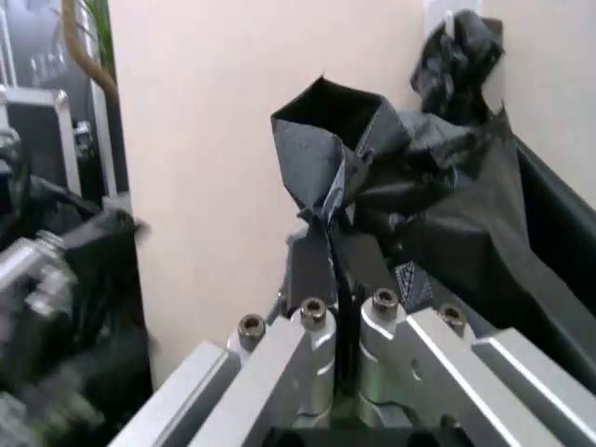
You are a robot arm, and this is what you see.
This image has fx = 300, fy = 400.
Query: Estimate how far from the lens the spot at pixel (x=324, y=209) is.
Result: 0.120 m
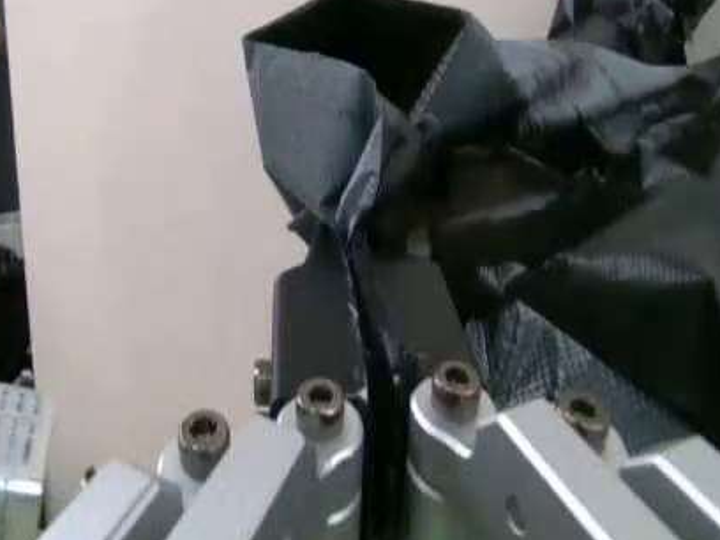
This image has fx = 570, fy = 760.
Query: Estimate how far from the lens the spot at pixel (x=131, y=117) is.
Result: 0.519 m
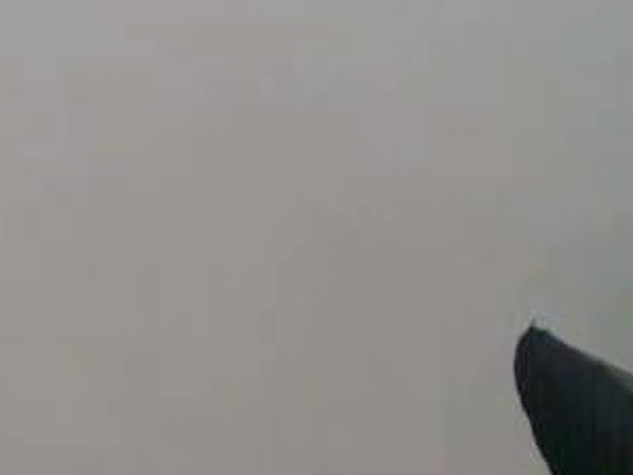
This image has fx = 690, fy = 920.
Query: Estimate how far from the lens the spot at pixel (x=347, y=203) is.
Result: 0.461 m
